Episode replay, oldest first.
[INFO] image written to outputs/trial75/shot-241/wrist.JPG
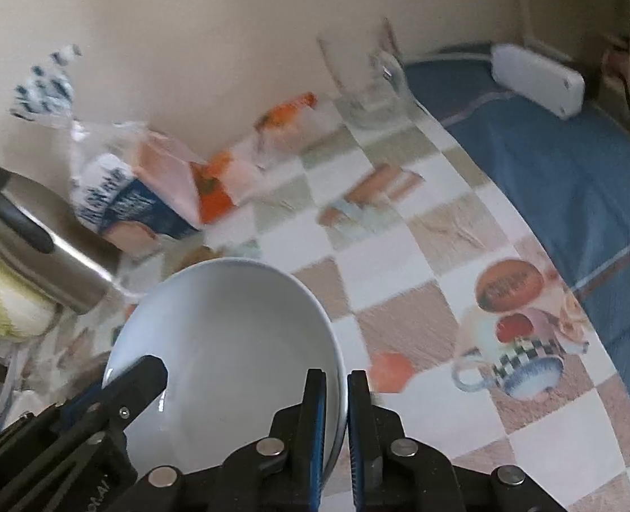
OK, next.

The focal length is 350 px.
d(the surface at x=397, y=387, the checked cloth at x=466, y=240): 12 cm
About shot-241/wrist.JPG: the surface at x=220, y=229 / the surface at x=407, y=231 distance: 21 cm
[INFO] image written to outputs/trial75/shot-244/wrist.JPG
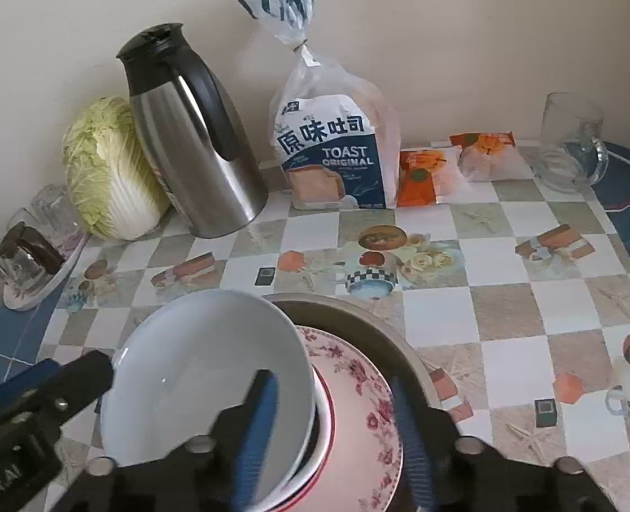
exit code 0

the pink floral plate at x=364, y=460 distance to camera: 20 cm
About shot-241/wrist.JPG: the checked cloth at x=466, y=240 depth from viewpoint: 25 cm
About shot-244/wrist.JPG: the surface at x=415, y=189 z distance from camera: 38 cm
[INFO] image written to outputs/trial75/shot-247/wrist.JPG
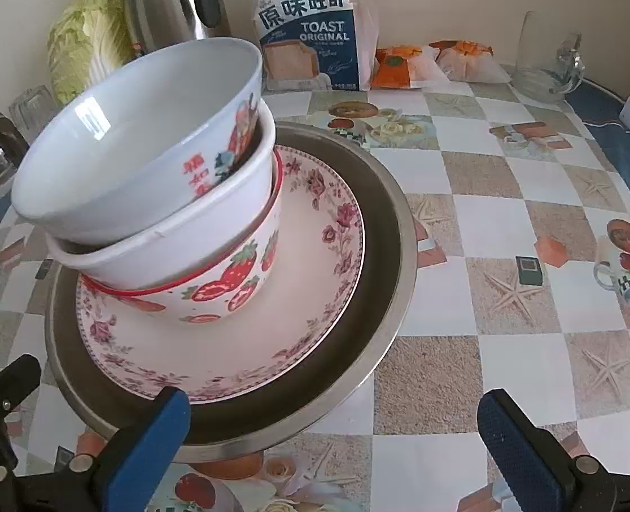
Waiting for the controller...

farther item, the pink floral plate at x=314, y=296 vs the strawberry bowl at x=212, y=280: The pink floral plate
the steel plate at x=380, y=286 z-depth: 16 cm
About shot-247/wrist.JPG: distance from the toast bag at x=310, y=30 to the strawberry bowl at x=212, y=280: 32 cm
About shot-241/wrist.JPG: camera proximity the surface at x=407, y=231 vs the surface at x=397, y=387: The surface at x=397, y=387
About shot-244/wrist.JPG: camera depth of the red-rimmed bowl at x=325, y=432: 14 cm
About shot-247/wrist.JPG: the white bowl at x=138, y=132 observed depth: 15 cm
